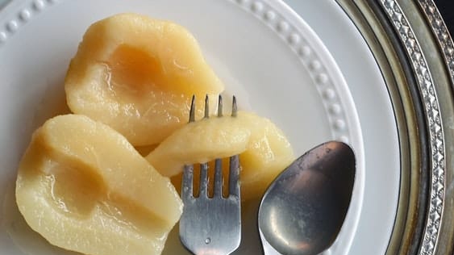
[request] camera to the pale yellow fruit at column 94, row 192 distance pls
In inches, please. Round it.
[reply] 19 inches.
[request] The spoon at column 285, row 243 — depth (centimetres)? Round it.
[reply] 49 centimetres.
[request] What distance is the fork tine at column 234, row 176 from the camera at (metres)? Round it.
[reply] 0.48 metres.
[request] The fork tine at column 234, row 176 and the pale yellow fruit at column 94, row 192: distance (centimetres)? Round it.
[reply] 6 centimetres.
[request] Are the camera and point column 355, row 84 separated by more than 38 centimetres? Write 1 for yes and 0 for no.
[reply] 1
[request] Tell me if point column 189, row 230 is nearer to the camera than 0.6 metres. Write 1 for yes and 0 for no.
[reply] 1
